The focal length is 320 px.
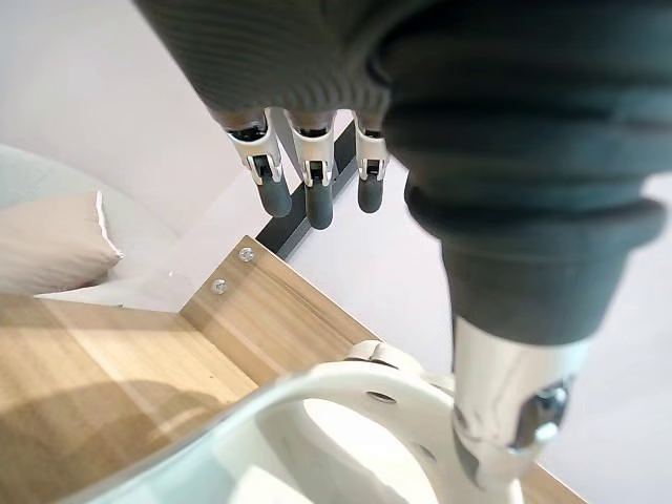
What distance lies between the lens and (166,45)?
0.210 feet

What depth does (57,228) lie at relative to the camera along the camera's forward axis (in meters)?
0.698

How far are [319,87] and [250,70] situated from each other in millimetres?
15

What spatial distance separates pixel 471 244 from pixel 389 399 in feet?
0.324

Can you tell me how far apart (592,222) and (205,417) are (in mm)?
158

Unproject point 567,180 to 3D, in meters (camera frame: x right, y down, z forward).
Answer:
(0.031, -0.011, 0.045)

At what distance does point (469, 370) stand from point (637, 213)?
1.63 inches

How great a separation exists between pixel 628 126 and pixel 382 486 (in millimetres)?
159

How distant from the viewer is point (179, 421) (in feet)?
0.423

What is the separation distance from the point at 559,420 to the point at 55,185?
1.161 meters

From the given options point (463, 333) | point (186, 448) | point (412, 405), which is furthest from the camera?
point (412, 405)

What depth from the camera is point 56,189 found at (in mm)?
840

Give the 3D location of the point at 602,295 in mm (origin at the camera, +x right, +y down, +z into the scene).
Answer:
(45, 6, 56)

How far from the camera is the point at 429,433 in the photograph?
0.130 metres

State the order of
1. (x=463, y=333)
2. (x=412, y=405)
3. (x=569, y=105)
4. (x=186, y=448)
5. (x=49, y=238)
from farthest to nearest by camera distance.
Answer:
(x=49, y=238), (x=412, y=405), (x=186, y=448), (x=463, y=333), (x=569, y=105)

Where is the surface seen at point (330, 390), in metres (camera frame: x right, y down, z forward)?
(-0.007, 0.055, 0.135)

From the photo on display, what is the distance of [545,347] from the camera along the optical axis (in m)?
0.058

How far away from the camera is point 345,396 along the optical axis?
13.5cm

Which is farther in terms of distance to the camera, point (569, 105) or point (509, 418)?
point (509, 418)

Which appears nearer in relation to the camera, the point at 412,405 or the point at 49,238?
the point at 412,405

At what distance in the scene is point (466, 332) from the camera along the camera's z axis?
0.066 meters

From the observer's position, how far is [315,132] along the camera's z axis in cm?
12.2
